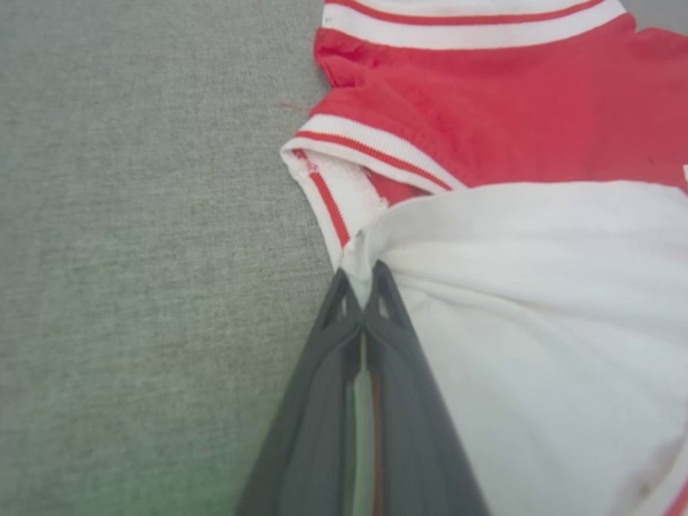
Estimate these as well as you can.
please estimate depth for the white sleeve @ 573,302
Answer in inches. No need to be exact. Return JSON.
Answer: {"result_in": 4}
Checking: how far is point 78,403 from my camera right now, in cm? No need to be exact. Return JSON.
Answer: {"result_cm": 10}
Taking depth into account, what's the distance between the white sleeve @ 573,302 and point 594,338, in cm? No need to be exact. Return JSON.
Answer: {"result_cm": 1}
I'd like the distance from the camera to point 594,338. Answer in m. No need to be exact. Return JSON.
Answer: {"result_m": 0.10}
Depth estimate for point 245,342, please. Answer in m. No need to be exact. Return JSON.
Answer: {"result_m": 0.10}
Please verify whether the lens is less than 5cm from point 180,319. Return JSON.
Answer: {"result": false}
